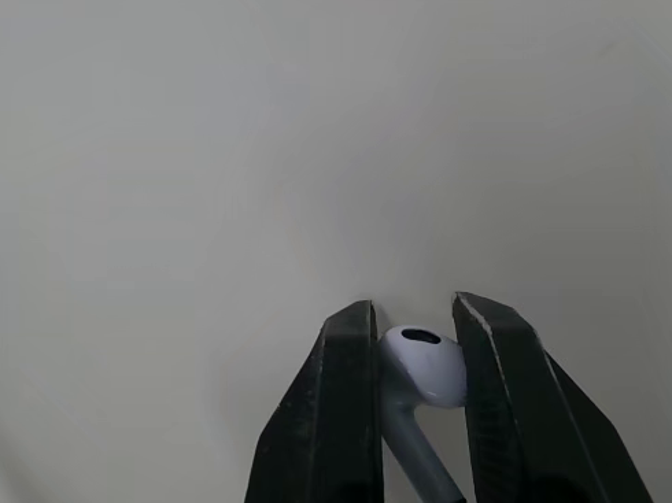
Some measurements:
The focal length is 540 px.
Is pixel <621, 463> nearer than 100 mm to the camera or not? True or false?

True

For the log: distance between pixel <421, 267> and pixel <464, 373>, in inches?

1.0 in

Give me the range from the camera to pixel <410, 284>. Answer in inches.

4.1 in

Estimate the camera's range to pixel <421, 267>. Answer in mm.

105 mm

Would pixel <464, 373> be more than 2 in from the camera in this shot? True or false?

True

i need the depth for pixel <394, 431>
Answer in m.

0.083 m

